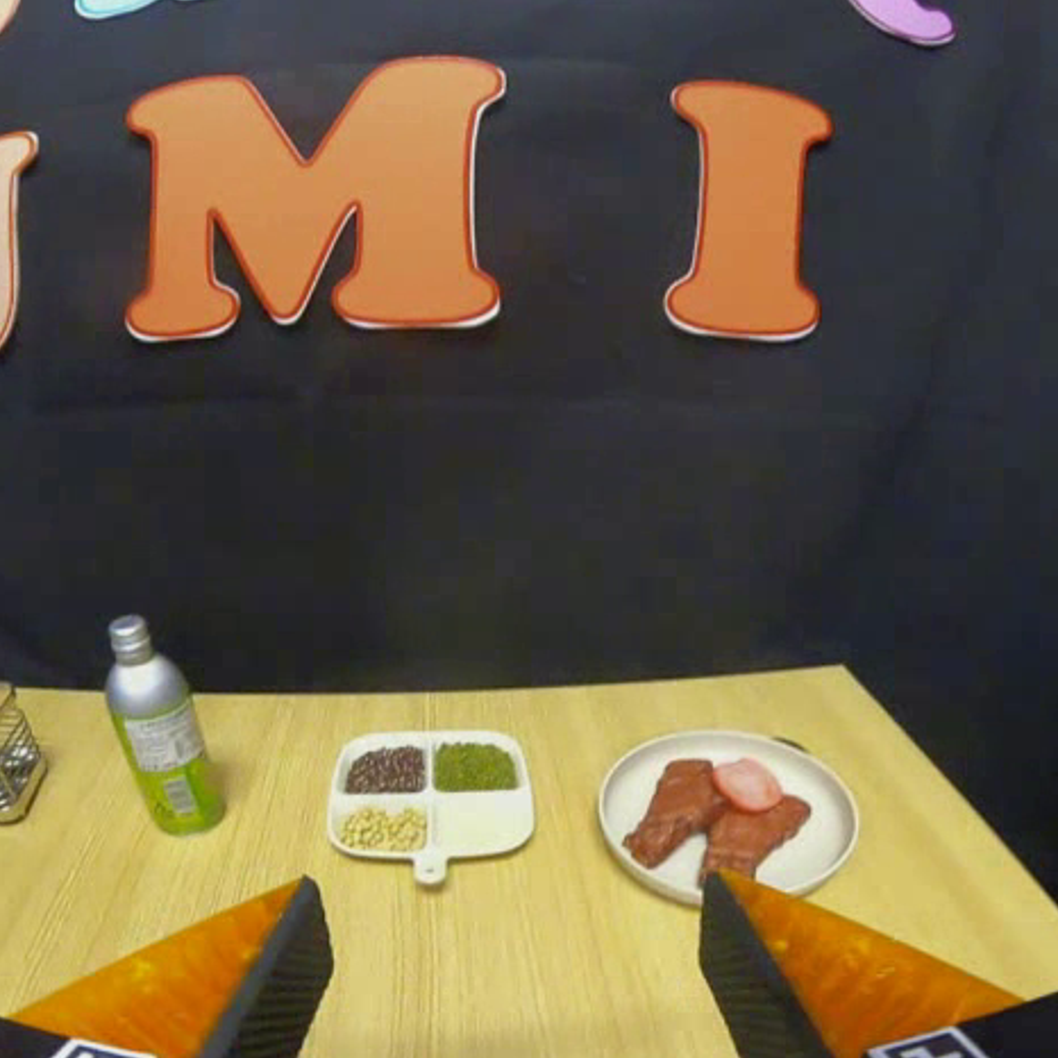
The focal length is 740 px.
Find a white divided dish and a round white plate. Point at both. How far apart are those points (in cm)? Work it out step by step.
White divided dish: at (480, 823), depth ≈ 54.7 cm
Round white plate: at (802, 861), depth ≈ 50.6 cm
Difference in the image plane ≈ 24.9 cm
Depth difference = 54.7 - 50.6 = 4.1 cm
Distance = √(difference in the image plane² + depth difference²) = √(24.9² + 4.1²) = 25.2 cm
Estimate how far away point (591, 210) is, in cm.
60.3
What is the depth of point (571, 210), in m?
0.60
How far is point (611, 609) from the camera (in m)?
0.80
